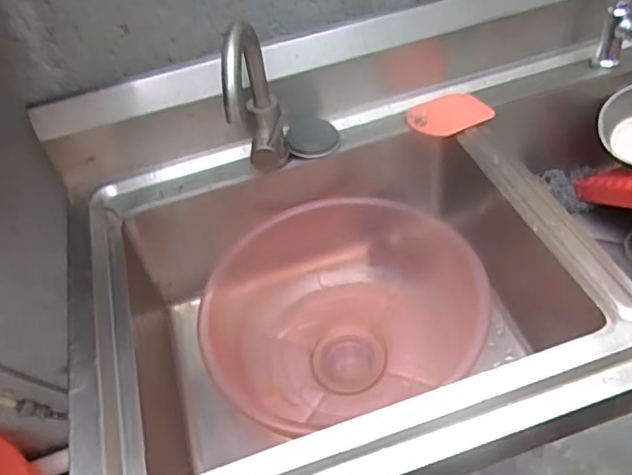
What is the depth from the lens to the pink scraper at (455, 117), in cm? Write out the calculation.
Edges: (411, 128), (483, 102)
True size parallel to the image plane ≈ 11.5 cm
Apparent size = √((483 − 411)² + (128 − 102)²) = 77 px
Focal length ≈ 590 px
Distance = focal length × true size / apparent size = 590 × 11.5 / 77 = 88.1 cm
